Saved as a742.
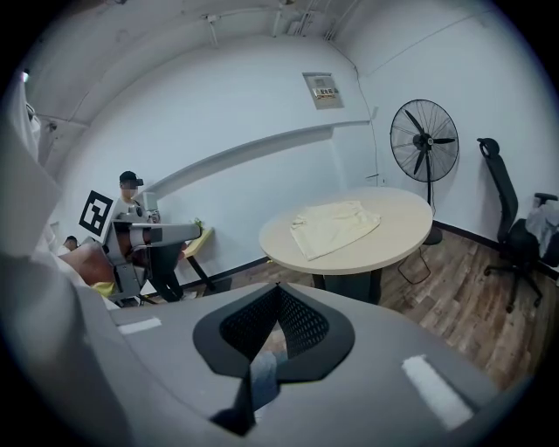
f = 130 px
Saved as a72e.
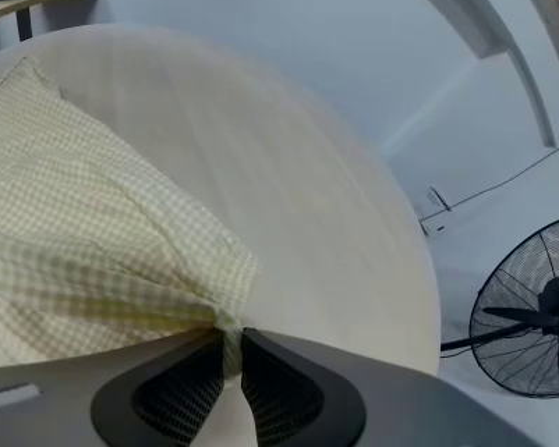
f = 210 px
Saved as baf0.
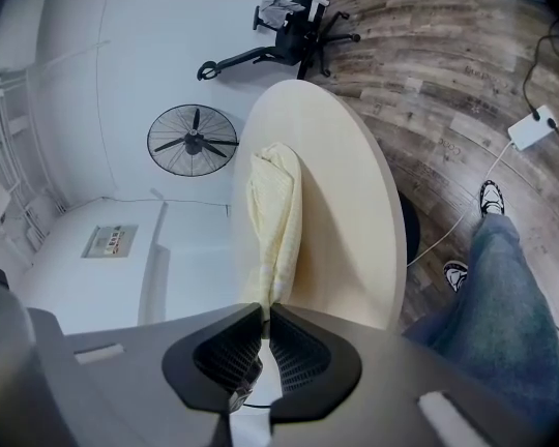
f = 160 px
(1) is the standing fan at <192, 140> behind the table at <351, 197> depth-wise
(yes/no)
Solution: yes
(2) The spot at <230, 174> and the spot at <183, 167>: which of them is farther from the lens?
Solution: the spot at <230, 174>
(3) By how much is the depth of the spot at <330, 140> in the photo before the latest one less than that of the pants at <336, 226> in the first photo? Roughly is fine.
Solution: 131 mm
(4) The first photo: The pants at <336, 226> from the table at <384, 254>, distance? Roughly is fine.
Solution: 257 mm
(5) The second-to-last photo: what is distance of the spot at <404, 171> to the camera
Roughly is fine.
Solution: 1153 mm
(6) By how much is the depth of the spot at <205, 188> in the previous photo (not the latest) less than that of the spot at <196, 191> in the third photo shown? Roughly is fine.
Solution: 1572 mm
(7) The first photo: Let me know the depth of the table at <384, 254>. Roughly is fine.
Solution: 312 mm
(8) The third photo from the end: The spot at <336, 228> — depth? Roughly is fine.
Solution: 544 mm
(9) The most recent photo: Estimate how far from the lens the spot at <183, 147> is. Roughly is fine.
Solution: 1135 mm
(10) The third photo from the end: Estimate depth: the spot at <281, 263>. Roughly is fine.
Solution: 481 mm
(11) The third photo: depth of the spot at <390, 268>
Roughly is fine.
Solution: 122 mm
